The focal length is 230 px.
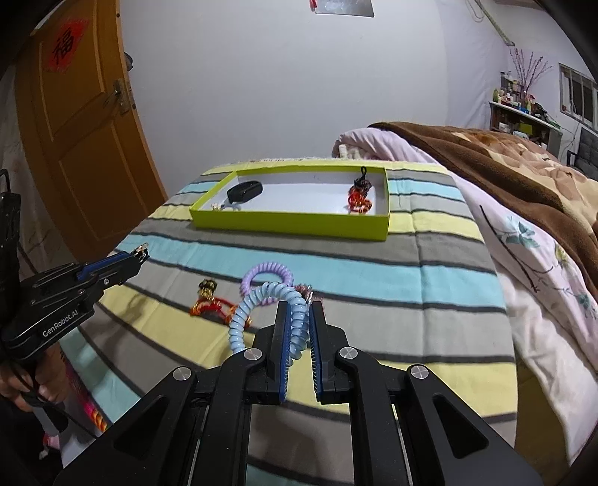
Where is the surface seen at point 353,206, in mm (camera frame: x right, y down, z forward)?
(75, -60, 298)

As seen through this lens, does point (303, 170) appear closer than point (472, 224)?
No

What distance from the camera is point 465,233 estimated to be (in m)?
0.23

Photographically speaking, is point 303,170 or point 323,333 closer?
point 323,333

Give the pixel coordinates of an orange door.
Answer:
[75, 131]

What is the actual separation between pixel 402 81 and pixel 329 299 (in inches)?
63.79

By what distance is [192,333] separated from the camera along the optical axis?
7.51 inches

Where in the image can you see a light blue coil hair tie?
[259, 297]

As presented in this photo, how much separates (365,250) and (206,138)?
1.28 m

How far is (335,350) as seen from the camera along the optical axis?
7.8 centimetres

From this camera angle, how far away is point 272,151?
1.29 metres

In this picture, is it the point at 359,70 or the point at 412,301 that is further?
the point at 359,70

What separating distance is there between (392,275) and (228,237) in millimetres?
209

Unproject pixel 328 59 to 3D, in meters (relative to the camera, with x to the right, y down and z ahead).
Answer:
(0.180, -1.108, 0.977)

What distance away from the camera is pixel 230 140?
47.18 inches

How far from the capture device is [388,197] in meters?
0.26

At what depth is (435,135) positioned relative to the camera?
1.819ft

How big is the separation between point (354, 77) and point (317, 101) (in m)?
0.29

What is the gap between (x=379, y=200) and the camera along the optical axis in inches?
12.39
